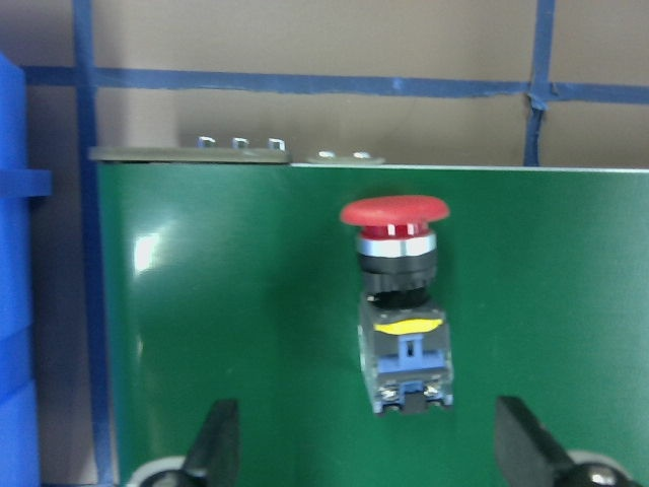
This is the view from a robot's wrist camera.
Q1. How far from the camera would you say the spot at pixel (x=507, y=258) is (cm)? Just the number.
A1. 20.1

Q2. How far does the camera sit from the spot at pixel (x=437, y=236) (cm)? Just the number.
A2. 19.8

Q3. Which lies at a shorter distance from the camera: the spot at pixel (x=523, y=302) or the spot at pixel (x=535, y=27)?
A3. spot at pixel (x=523, y=302)

